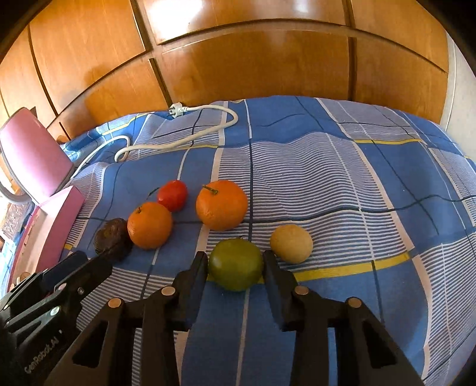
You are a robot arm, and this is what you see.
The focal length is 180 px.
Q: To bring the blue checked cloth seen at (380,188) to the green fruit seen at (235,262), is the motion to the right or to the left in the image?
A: left
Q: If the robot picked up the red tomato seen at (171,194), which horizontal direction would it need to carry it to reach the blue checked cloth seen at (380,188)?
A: right
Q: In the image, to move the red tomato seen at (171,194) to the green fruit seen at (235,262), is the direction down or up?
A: down
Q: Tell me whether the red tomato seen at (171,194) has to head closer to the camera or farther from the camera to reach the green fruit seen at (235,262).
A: closer
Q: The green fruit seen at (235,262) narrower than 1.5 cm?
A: no
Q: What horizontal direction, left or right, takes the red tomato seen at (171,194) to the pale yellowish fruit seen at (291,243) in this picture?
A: right
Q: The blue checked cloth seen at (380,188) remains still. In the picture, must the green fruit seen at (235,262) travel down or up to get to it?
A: up
